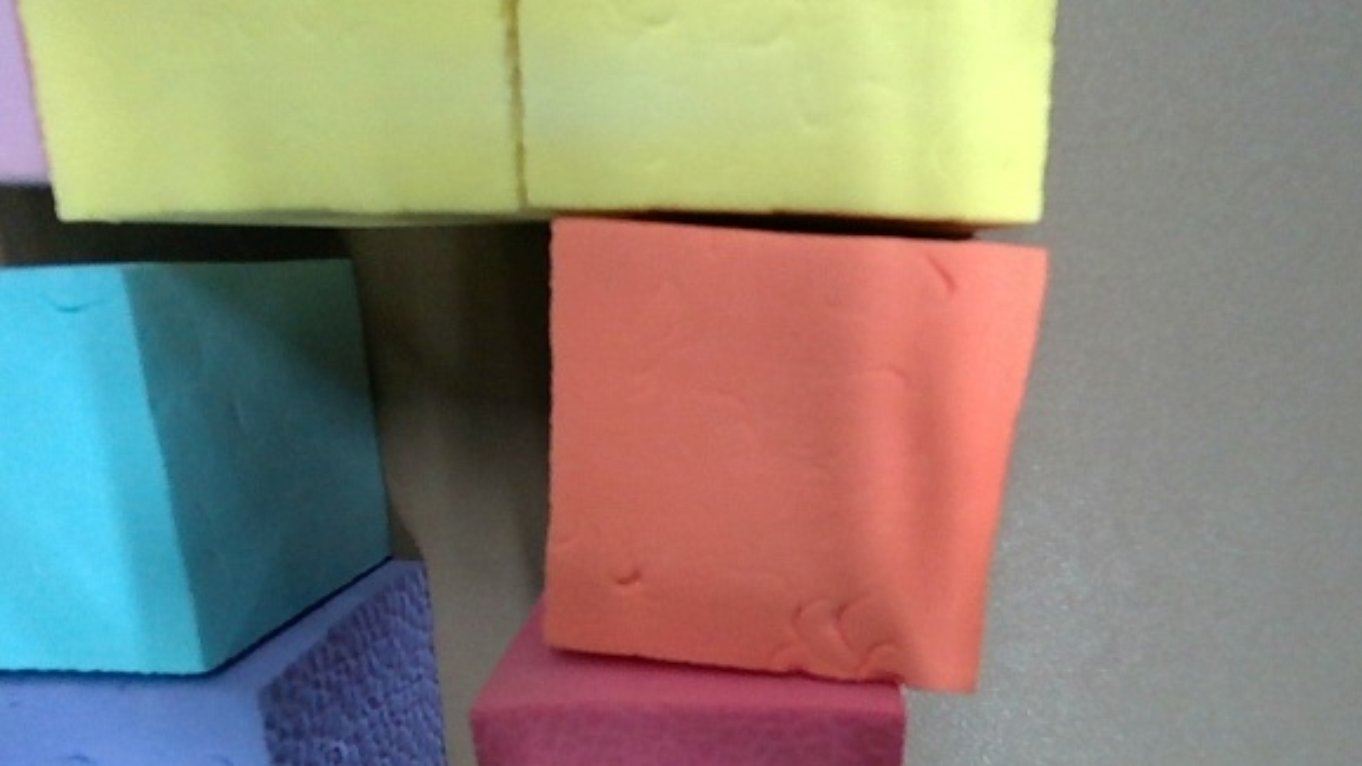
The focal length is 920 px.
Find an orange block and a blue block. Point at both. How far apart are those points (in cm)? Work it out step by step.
Orange block: pixel (788, 408), depth ≈ 11.6 cm
Blue block: pixel (192, 470), depth ≈ 13.1 cm
Gap across the image ≈ 8.6 cm
Depth gap = 13.1 − 11.6 = 1.5 cm
Straight-line distance = √(gap across the image² + depth gap²) = √(8.6² + 1.5²) = 8.7 cm
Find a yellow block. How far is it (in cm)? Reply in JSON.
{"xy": [239, 74], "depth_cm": 10.9}
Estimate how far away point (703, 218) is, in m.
0.114
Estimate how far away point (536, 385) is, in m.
0.176
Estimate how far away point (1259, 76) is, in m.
0.150
